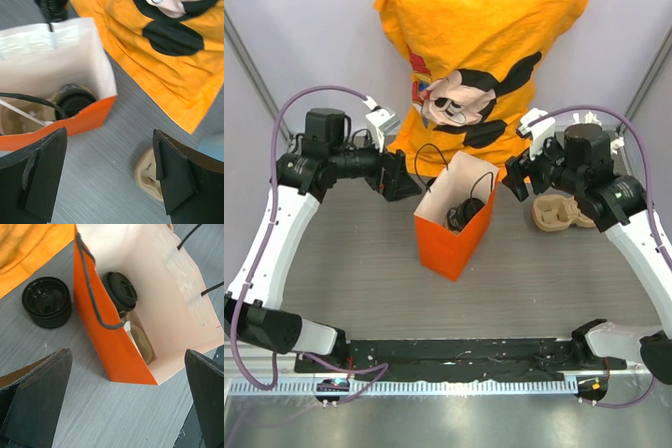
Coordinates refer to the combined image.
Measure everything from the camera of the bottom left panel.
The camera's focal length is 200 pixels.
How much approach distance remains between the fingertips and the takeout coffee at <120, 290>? About 20.6 centimeters.
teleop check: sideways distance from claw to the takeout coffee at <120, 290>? Left by 1.8 centimeters.
